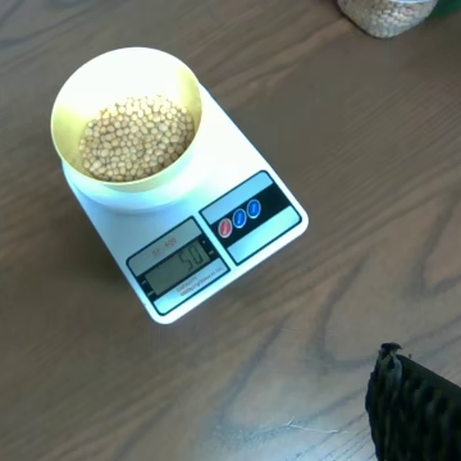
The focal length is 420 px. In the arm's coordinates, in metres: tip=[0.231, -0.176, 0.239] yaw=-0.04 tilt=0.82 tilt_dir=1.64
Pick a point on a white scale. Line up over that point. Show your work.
White scale: at (259, 219)
Where the gripper would land: (214, 384)
Offset right in the image ≈ 0.041 m
Offset up in the image ≈ 0.127 m
Image right, in the arm's axes = (cos(yaw), sin(yaw)) = (cos(-0.04), sin(-0.04)) = (0.999, -0.040)
Image up, in the arm's axes = (-sin(yaw), cos(yaw)) = (0.040, 0.999)
Move = offset right × image right + offset up × image up = 0.041 × (0.999, -0.040) + 0.127 × (0.040, 0.999) = (0.046, 0.125) m
Goal = tip + move = (0.231, -0.176) + (0.046, 0.125) = (0.277, -0.051) m
Length of the move = √(0.046² + 0.125²) = 0.133 m
Lined up to begin with (within 0.02 m)? 0.133 ≥ 0.02, so no
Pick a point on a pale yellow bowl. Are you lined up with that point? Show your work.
Pale yellow bowl: at (137, 73)
Where the gripper would land: (214, 384)
Offset right in the image ≈ -0.054 m
Offset up in the image ≈ 0.240 m
Image right, in the arm's axes = (cos(yaw), sin(yaw)) = (cos(-0.04), sin(-0.04)) = (0.999, -0.040)
Image up, in the arm's axes = (-sin(yaw), cos(yaw)) = (0.040, 0.999)
Move = offset right × image right + offset up × image up = -0.054 × (0.999, -0.040) + 0.240 × (0.040, 0.999) = (-0.044, 0.242) m
Goal = tip + move = (0.231, -0.176) + (-0.044, 0.242) = (0.187, 0.066) m
Length of the move = √((-0.044)² + 0.242²) = 0.246 m
Lined up (within 0.02 m)? 0.246 ≥ 0.02, so no
